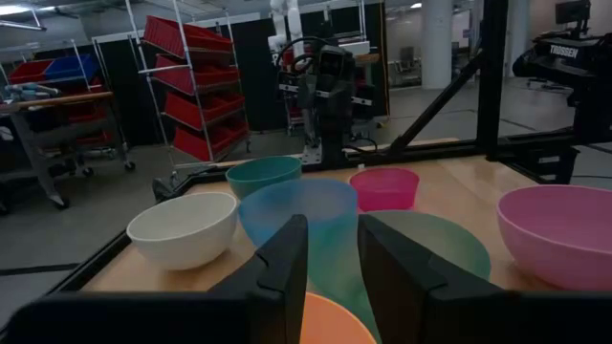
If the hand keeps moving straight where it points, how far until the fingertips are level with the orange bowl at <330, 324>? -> 93 mm
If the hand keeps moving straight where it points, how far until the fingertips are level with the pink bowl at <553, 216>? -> 253 mm
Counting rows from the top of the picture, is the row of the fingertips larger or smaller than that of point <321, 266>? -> smaller
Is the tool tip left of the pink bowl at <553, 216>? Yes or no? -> yes
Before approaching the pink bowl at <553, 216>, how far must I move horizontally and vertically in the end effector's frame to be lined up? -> 300 mm right, 127 mm down
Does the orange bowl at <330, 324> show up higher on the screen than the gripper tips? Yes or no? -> no
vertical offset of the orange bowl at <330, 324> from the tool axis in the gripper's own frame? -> 139 mm down
